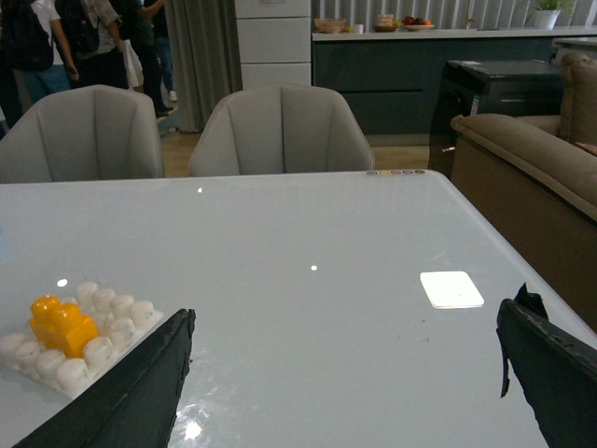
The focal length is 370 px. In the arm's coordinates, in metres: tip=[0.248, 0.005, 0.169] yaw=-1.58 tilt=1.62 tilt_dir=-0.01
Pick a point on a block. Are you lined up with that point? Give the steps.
Block: pixel (62, 325)
Going straight down, the gripper lands: below the picture
Offset right in the picture ≈ -0.259 m
Offset up in the picture ≈ 0.212 m
Picture right, in the arm's axes = (cos(yaw), sin(yaw)) = (cos(-1.58), sin(-1.58)) = (-0.009, -1.000)
Picture up, in the arm's axes = (-sin(yaw), cos(yaw)) = (1.000, -0.009)
Move = offset right · picture right + offset up · picture up = -0.259 · (-0.009, -1.000) + 0.212 · (1.000, -0.009) = (0.214, 0.257) m
Goal = tip + move = (0.248, 0.005) + (0.214, 0.257) = (0.462, 0.262) m
Length of the move = √(0.214² + 0.257²) = 0.334 m
Lined up (within 0.02 m)? 0.334 ≥ 0.02, so no
